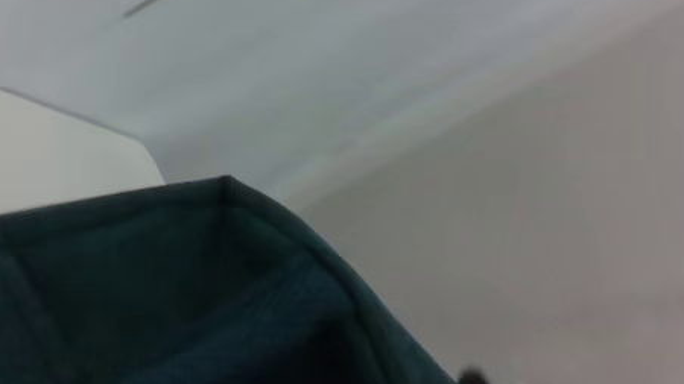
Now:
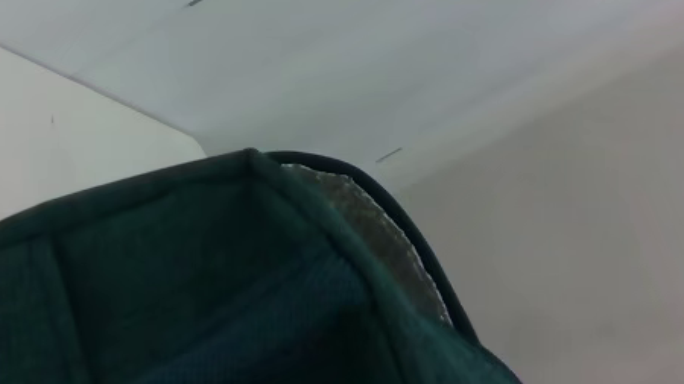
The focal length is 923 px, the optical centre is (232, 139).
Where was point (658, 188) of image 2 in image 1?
[608, 175]
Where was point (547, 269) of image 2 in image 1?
[501, 256]
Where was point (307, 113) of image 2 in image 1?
[255, 112]
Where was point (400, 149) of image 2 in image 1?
[353, 142]
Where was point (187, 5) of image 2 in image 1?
[122, 15]
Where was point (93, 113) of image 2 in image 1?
[30, 124]
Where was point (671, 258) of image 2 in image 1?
[620, 243]
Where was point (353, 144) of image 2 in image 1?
[305, 140]
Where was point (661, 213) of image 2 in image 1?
[611, 198]
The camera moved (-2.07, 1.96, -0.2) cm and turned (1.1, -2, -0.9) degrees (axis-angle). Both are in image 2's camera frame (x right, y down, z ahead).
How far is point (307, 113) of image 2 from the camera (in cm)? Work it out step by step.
Match in image 1: (255, 112)
Lens distortion: small
Corrected for the turn = (255, 112) rotated by (-1.1, 2, 0.9) degrees = (288, 130)
Shift in x = 288 − 307 = -19 px
Pixels from centre = 288 − 232 = 56 px
Depth = (focal length × move right − pixels from centre × move ahead) / shift = (923 × (-2.07) − 56 × (-0.2)) / (-19) = (-1910.61 − (-11.2)) / (-19) = -1899.41 / (-19) = 100.0 cm
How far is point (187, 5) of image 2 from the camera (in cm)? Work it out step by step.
Match in image 1: (122, 15)
Lens distortion: small
Corrected for the turn = (122, 15) rotated by (-1.1, 2, 0.9) degrees = (157, 32)
Shift in x = 157 − 187 = -30 px
Pixels from centre = 157 − 232 = -75 px
Depth = (focal length × move right − pixels from centre × move ahead) / shift = (923 × (-2.07) − (-75) × (-0.2)) / (-30) = (-1910.61 − 15) / (-30) = -1925.61 / (-30) = 64.2 cm
